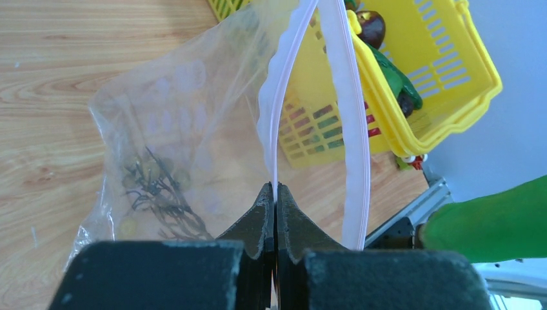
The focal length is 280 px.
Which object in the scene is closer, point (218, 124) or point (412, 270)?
point (412, 270)

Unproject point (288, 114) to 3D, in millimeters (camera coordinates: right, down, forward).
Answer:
(16, -67, 433)

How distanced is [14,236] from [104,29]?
0.915 ft

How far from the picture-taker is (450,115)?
0.351 meters

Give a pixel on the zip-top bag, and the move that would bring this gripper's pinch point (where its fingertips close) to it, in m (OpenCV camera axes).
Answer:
(180,129), offset (-0.133, -0.056, 0.235)

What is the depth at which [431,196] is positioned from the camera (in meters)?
0.684

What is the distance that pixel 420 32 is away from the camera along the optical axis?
491mm

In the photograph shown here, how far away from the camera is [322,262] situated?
0.034 meters

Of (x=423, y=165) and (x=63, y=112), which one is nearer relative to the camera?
(x=63, y=112)

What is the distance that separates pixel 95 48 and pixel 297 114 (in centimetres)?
28.8

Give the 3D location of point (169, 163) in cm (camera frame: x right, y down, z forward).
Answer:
(-14.5, 0.7, 37.1)

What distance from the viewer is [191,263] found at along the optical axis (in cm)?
3.3

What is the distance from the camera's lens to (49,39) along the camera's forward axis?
34.4 cm

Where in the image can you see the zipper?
[278,110]

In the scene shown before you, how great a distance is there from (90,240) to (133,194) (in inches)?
2.63

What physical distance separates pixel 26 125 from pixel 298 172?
0.374 meters

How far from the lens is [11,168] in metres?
0.295

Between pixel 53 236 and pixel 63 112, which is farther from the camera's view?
pixel 63 112

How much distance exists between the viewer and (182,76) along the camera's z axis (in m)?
0.399
